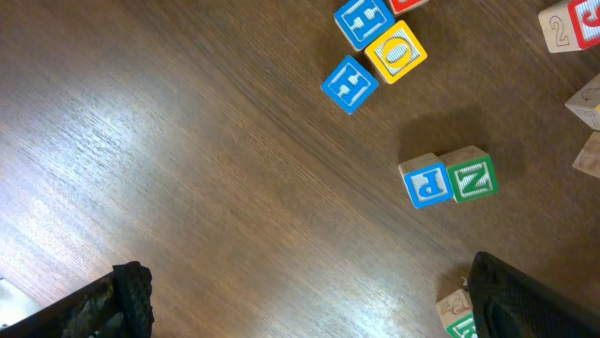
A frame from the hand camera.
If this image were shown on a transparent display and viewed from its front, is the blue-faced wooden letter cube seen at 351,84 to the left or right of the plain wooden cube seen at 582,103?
left
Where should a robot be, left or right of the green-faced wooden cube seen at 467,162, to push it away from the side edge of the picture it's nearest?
right
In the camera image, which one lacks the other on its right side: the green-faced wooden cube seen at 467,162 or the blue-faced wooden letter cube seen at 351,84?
the green-faced wooden cube
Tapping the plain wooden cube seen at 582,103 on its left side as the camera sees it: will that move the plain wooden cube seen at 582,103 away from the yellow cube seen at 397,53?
yes
